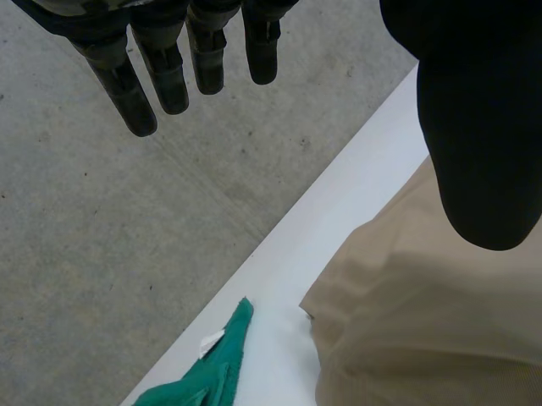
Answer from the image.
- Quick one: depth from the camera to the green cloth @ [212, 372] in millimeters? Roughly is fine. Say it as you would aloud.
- three hundred fifty-four millimetres
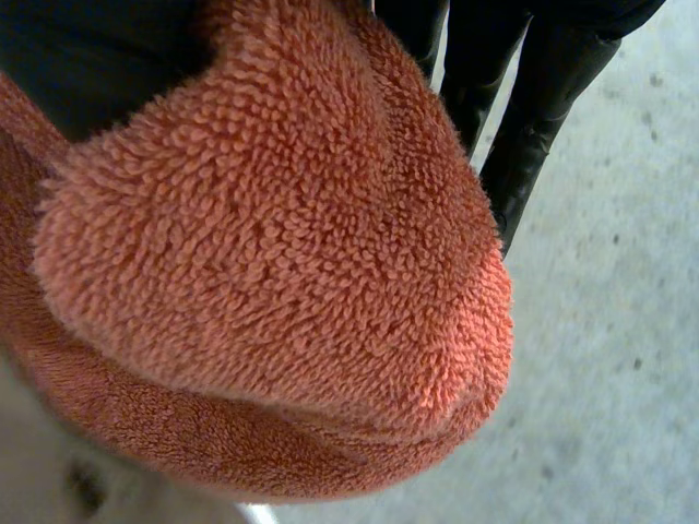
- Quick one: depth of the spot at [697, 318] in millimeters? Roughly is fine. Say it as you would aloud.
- four hundred thirty-five millimetres
